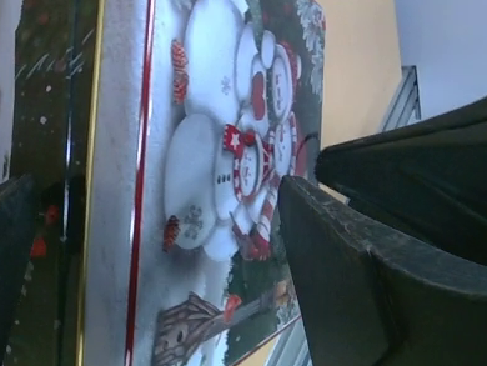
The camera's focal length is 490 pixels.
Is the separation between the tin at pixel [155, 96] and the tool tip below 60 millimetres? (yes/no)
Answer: Yes.
